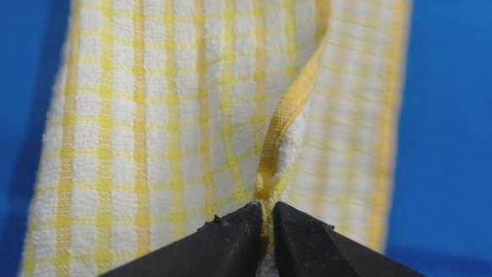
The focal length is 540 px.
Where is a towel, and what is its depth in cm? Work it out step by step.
Pixel: (196, 108)
Edges: (41, 158), (390, 195)
Apparent size = sqrt((390 - 41)**2 + (195 - 158)**2) = 351 px
Physical size ~ 14.5 cm
Depth = focal length * physical size / apparent size = 540 * 14.5 / 351 = 22.3 cm
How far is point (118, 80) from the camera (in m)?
0.221
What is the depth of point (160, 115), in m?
0.221
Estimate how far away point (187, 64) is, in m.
0.228
